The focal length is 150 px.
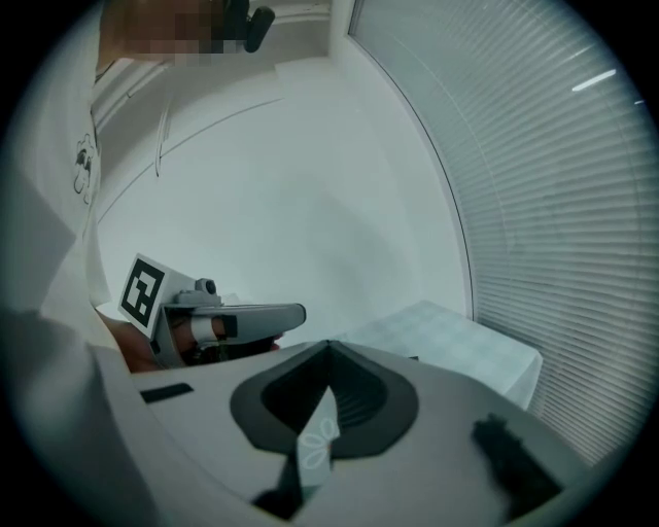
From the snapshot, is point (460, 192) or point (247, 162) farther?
point (247, 162)

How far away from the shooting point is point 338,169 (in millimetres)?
695

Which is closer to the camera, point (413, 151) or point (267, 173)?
point (413, 151)

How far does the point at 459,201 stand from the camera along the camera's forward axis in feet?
1.44

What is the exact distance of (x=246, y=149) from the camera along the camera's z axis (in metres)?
0.64

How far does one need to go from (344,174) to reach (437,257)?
23.10 inches

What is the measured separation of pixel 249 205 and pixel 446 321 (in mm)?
1012

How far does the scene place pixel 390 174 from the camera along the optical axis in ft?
2.38

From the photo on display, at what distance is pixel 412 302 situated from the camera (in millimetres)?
779

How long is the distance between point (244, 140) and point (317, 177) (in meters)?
0.46

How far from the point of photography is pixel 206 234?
0.64 m

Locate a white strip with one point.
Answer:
(317,445)

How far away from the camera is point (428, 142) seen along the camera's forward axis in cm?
45.4

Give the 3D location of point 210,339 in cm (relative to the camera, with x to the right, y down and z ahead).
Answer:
(-9.8, 6.4, 10.1)

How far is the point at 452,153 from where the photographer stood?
1.269 feet

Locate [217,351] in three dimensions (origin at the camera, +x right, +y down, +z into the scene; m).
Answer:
(-0.114, 0.091, 0.124)

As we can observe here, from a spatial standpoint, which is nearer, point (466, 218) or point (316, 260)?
point (466, 218)

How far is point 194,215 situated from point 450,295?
1293 mm
